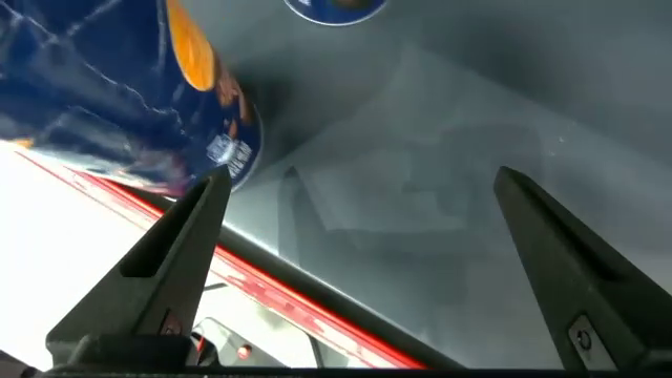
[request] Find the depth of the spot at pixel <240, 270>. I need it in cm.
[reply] 15.9 centimetres
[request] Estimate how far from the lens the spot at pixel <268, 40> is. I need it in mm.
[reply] 175 millimetres
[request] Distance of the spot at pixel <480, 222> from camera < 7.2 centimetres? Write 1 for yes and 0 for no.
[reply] 0
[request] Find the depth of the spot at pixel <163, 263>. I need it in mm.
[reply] 82 millimetres
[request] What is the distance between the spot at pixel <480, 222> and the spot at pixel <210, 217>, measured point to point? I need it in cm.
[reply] 11.8 centimetres
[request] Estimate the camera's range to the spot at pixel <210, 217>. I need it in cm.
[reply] 10.9 centimetres
